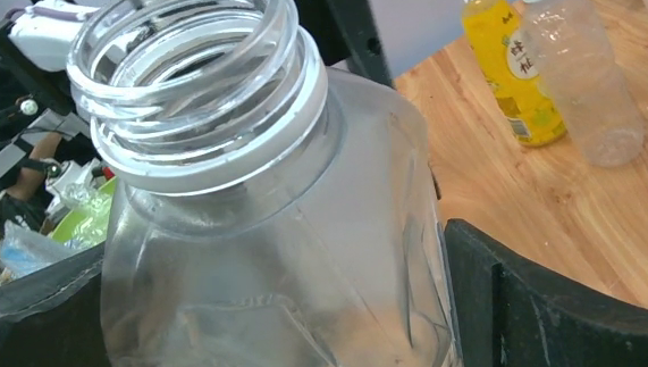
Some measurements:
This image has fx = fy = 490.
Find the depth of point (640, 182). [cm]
It's about 44 centimetres away.
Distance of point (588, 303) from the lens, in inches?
The camera is 3 inches from point (588, 303).
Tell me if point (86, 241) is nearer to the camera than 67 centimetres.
no
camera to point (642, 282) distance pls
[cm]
I'd say 39 centimetres.
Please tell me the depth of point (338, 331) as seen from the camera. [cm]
About 10 centimetres.
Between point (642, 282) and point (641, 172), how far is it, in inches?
About 5 inches apart.
